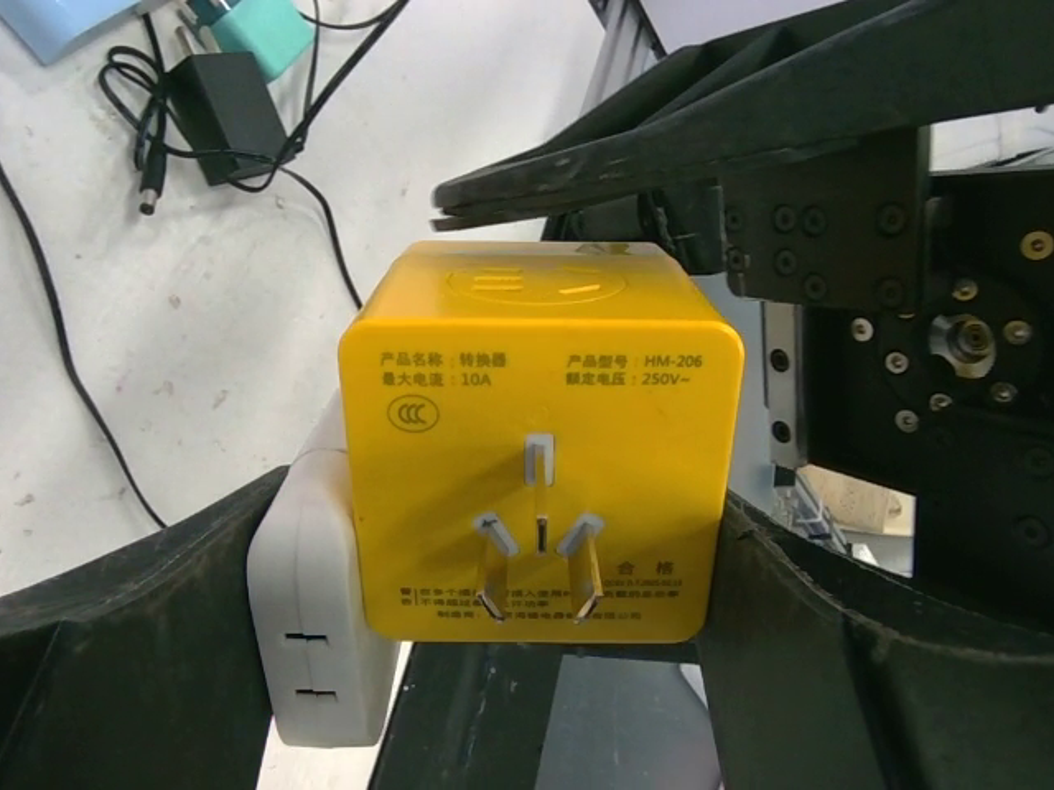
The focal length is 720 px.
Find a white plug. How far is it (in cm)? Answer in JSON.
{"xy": [326, 659], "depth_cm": 11.6}
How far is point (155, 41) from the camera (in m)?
0.301
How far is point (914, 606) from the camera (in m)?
0.080
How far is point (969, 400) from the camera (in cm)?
14.5
